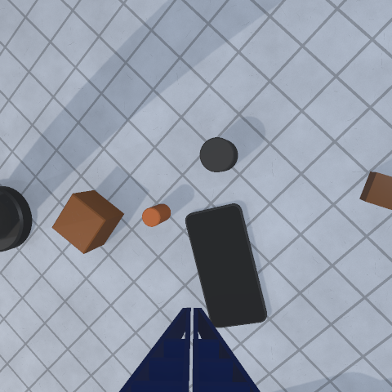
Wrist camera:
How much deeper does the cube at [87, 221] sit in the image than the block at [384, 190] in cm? By about 5.4 cm.
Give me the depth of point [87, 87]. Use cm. Roughly 43.5 cm.
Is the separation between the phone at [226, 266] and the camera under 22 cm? No
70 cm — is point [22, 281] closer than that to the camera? Yes
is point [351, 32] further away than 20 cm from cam Yes
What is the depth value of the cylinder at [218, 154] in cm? I'd say 36.5 cm.
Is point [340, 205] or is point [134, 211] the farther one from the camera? Probably point [134, 211].
